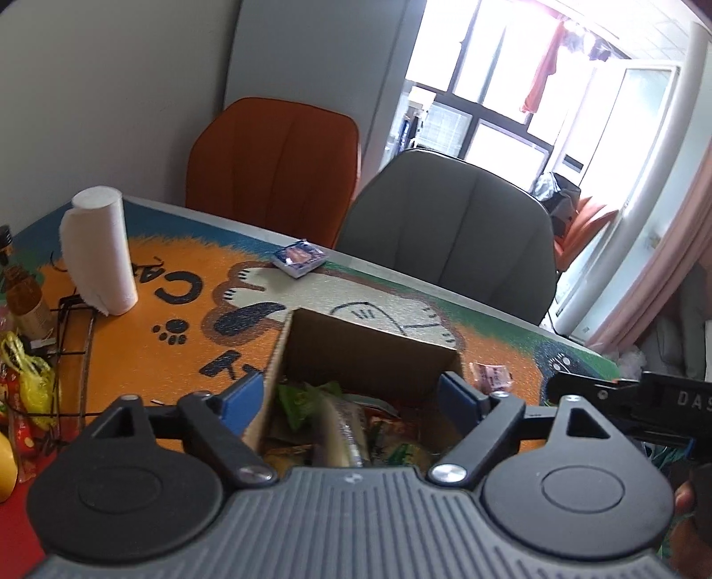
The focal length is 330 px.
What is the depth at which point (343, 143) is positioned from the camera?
73.2 cm

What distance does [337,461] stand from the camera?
210 millimetres

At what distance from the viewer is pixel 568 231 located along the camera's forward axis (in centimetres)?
159.4

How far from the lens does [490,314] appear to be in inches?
19.81

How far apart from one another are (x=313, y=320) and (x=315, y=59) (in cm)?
77.7

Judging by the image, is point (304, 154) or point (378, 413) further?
point (304, 154)

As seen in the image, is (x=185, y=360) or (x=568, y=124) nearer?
(x=185, y=360)

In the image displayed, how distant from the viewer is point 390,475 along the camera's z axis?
60mm

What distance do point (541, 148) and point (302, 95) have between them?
2.669 meters

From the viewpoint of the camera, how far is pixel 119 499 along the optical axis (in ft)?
0.140

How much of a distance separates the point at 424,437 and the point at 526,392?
7.75 inches

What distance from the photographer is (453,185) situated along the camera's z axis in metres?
0.628

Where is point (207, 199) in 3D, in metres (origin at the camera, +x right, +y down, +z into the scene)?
(-0.378, -0.262, 0.784)

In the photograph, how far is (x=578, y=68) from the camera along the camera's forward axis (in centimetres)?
186.5

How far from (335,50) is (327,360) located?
2.596ft

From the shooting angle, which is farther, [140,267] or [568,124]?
[568,124]

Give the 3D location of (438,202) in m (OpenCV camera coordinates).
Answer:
(0.176, -0.196, 0.636)
